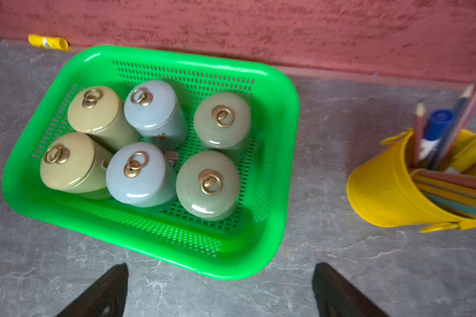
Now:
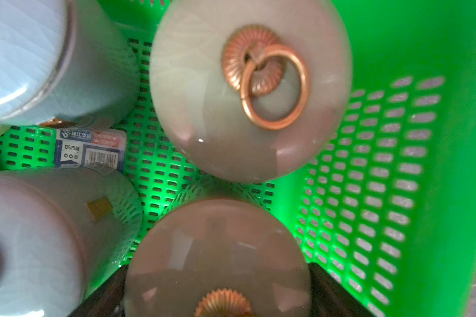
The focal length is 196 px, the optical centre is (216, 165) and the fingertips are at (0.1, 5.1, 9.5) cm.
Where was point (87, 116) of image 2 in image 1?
[168, 138]
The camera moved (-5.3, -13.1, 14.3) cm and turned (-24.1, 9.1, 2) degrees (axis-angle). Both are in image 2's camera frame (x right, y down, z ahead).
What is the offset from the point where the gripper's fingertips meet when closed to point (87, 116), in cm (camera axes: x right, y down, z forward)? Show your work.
Same point in image 1: (168, 138)
Lens distortion: small
Without the rotation = (168, 138) rotated by (24.1, -9.1, -2) degrees = (118, 41)
Parallax in y = 41 - 116 = -75 px
Pixels from centre = 41 - 165 = -124 px
Depth = (focal length × move down - pixels from centre × move ahead) / parallax = (196 × (-13.1) - (-124) × 14.3) / (-75) = (-2567.6 - (-1773.2)) / (-75) = -794.4 / (-75) = 10.6 cm
Right of the camera ≈ -7.0 cm
Down from the camera ≈ -2.5 cm
From the fingertips = (right, down, depth) - fingertips = (-7.0, -2.5, 10.6) - (0.1, 5.1, 9.5) = (-7.1, -7.6, 1.1) cm
Between the fingers? no
